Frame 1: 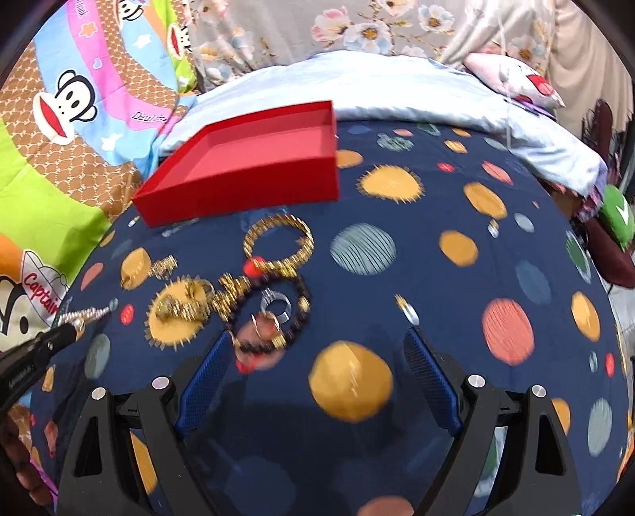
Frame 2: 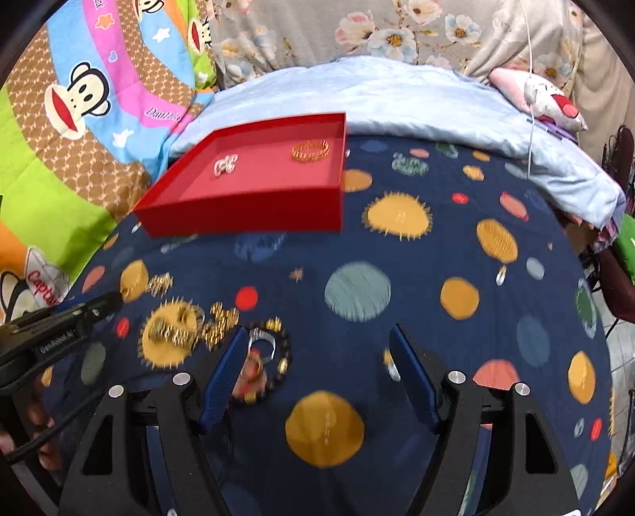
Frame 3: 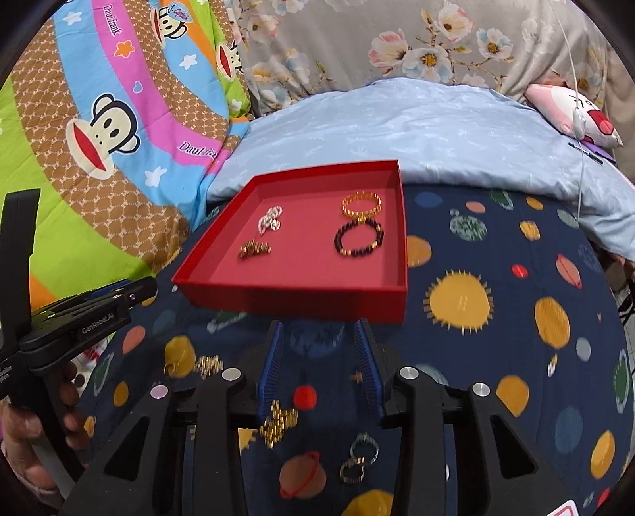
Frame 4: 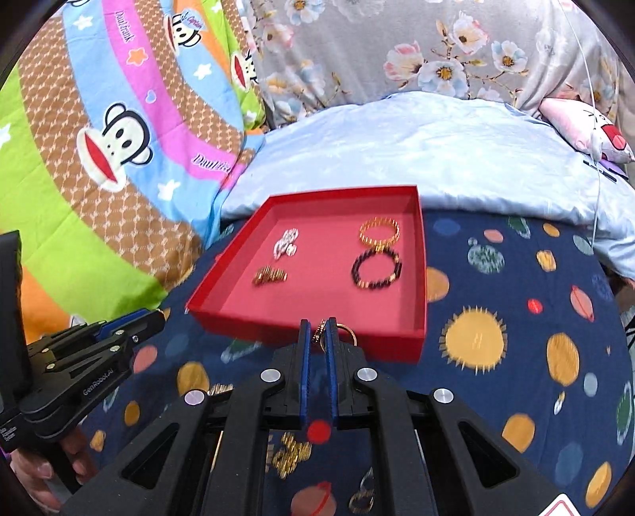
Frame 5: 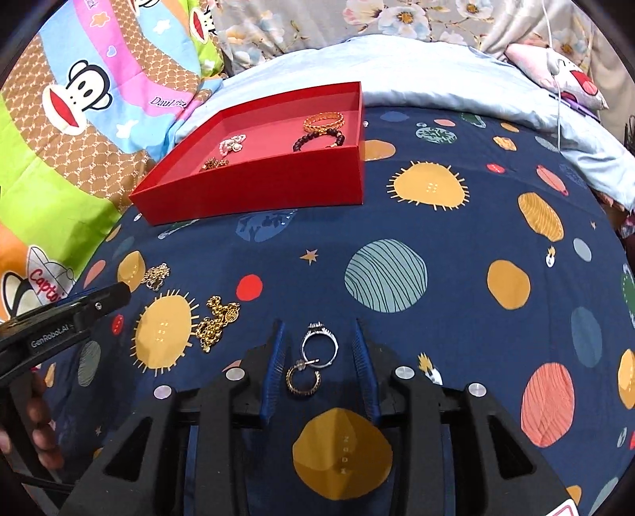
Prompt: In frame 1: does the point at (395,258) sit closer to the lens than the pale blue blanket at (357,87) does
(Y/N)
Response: Y

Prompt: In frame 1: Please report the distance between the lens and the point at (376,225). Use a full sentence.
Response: The point at (376,225) sits 8.0 in from the camera.

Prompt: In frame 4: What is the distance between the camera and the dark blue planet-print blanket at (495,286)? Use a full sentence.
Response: Seen from the camera, the dark blue planet-print blanket at (495,286) lies at a depth of 8.6 in.

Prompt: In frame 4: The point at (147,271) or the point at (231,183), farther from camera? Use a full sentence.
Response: Seen from the camera, of the point at (147,271) and the point at (231,183) the further one is the point at (231,183).

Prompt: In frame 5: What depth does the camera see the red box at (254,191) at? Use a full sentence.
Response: The range from the camera to the red box at (254,191) is 7.1 in.

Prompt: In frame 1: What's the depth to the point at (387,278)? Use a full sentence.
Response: The picture puts the point at (387,278) at a depth of 6.7 in.

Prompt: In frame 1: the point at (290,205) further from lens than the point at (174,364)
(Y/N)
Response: Y

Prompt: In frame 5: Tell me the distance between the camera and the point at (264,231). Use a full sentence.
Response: From the lens, the point at (264,231) is about 7.0 in away.

